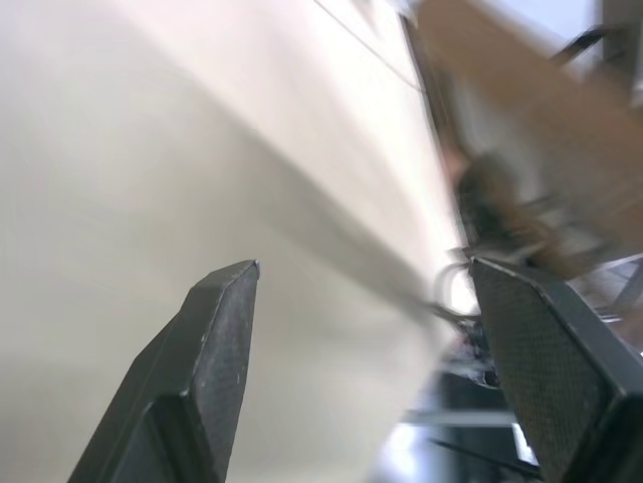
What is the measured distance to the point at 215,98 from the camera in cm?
18.2

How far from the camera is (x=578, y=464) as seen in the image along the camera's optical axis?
6.1 centimetres

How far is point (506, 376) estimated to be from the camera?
0.263ft

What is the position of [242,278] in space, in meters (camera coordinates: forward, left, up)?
(0.084, 0.017, -0.007)

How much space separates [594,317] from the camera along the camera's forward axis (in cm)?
6.4

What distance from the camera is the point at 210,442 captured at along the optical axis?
6.2 cm

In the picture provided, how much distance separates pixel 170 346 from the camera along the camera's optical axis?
63 mm

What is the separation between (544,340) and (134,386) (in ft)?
0.222

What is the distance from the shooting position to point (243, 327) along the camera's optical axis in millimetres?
85

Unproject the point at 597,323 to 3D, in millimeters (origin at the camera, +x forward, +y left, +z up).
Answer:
(63, -44, -13)

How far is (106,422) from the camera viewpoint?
2.22 inches

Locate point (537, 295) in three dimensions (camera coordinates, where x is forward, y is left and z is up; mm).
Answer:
(72, -39, -10)

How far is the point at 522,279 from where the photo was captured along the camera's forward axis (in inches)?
3.03

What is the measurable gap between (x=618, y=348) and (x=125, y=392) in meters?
0.074

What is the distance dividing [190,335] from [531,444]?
63 millimetres
